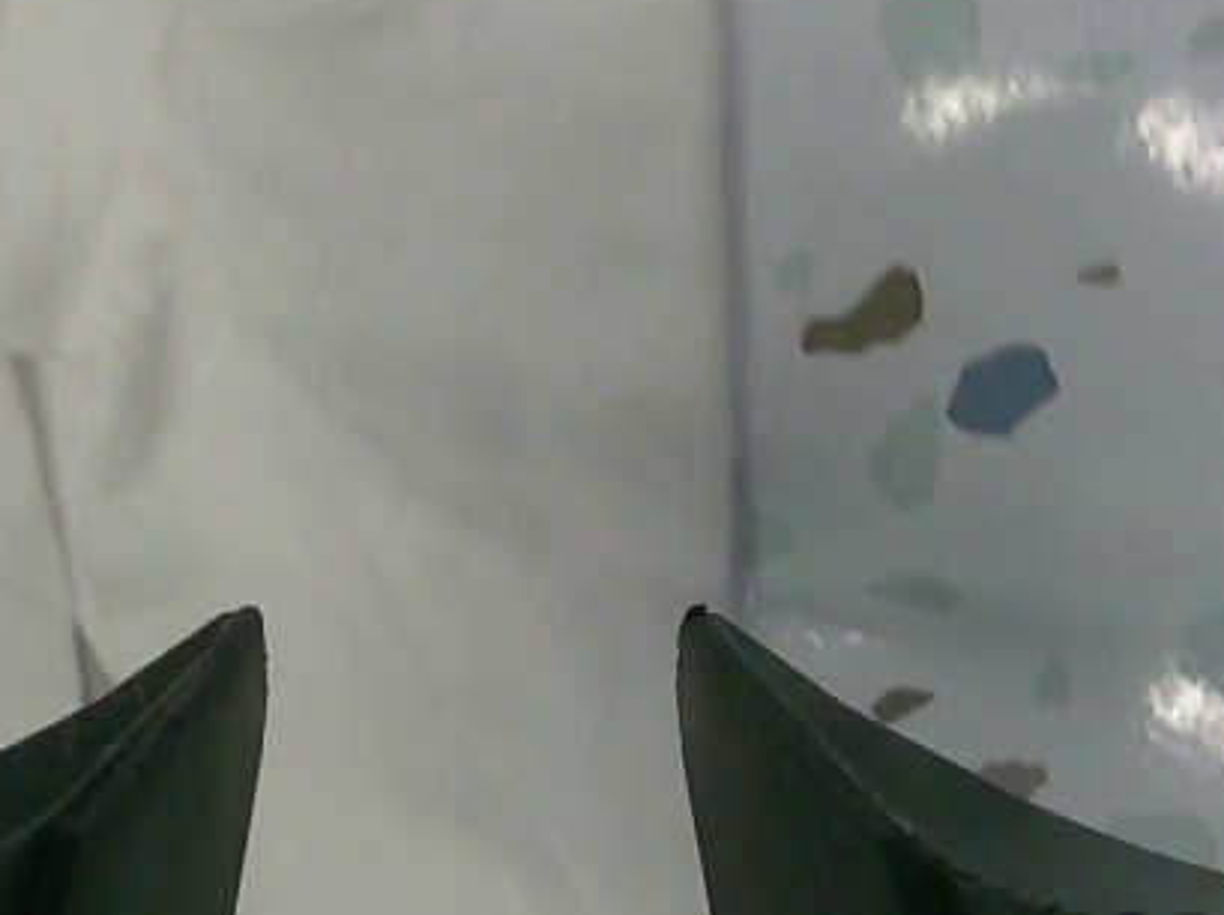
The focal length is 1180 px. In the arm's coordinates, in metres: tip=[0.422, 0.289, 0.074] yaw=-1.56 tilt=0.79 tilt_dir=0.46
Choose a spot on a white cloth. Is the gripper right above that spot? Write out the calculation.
White cloth: at (264, 100)
Going straight down, the gripper lands at: (611, 544)
Offset right in the image ≈ -0.064 m
Offset up in the image ≈ 0.077 m
Image right, in the arm's axes = (cos(yaw), sin(yaw)) = (cos(-1.56), sin(-1.56)) = (0.011, -1.000)
Image up, in the arm's axes = (-sin(yaw), cos(yaw)) = (1.000, 0.011)
Move = offset right · image right + offset up · image up = -0.064 · (0.011, -1.000) + 0.077 · (1.000, 0.011) = (0.076, 0.065) m
Goal = tip + move = (0.422, 0.289) + (0.076, 0.065) = (0.498, 0.354) m
Distance to move = √(0.076² + 0.065²) = 0.100 m
Lined up (within 0.02 m)? 0.100 ≥ 0.02, so no
